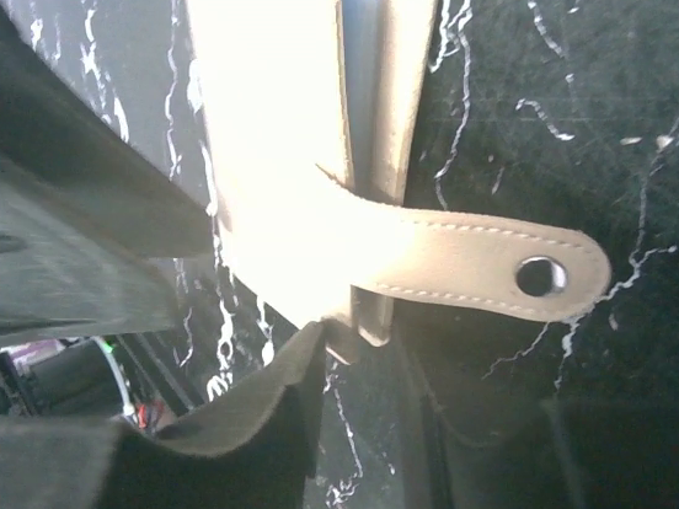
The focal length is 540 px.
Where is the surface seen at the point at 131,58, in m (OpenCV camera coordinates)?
(-0.090, -0.085, 0.237)

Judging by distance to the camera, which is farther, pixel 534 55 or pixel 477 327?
pixel 477 327

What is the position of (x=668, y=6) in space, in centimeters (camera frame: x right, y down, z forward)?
(5.1, -3.8, 7.9)

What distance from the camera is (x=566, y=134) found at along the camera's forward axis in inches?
3.86

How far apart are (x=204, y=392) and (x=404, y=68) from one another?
0.803 feet

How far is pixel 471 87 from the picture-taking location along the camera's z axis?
11.1 centimetres

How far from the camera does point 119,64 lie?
249 millimetres

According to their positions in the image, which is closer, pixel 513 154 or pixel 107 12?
pixel 513 154

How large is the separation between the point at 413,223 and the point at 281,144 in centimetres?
4.2

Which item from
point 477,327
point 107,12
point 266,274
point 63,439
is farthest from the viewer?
point 107,12

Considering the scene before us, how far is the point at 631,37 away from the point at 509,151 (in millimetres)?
31

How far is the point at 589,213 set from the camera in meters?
0.099

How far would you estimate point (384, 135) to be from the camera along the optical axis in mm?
124

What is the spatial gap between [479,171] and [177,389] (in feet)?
0.970

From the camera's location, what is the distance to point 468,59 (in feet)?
0.358

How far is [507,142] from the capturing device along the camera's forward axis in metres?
0.108

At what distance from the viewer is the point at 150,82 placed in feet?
0.757

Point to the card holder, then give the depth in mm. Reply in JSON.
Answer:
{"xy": [273, 145], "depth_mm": 136}
